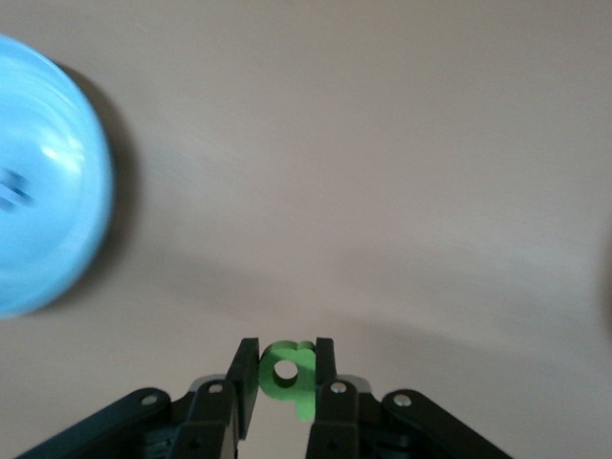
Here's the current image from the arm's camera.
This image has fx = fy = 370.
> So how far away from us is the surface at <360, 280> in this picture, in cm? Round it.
27 centimetres
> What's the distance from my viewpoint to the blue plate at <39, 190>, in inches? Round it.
11 inches
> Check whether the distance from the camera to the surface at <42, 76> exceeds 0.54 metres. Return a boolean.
false
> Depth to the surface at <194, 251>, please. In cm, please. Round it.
28 centimetres
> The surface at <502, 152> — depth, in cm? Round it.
26 centimetres
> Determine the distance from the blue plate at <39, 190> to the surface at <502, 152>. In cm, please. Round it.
34 centimetres
